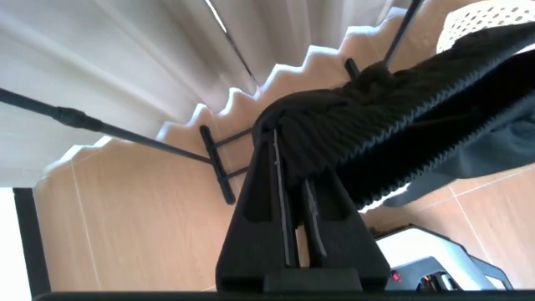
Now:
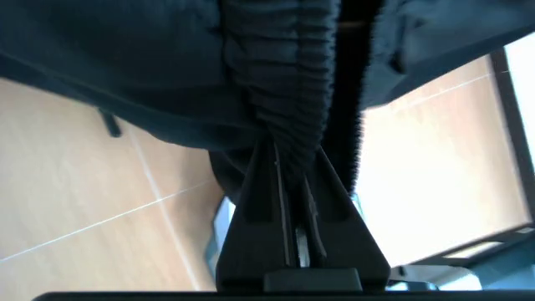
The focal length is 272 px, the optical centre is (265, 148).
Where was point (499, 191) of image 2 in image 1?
out of view
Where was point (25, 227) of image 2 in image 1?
[155, 286]
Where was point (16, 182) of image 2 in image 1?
[153, 244]
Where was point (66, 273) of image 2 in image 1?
out of view
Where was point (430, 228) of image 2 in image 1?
out of view
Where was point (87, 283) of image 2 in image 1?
out of view
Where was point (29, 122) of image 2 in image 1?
[166, 193]
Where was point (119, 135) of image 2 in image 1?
[233, 202]
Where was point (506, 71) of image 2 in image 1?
out of view
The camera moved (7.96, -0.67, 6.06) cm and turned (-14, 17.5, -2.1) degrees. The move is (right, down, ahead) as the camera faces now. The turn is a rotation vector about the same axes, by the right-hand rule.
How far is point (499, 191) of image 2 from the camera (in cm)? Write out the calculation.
Same point in image 1: out of view, so can't triangulate
Estimated depth ≈ 135.6 cm
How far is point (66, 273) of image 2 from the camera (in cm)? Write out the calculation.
Same point in image 1: out of view, so can't triangulate
Estimated depth ≈ 114.5 cm
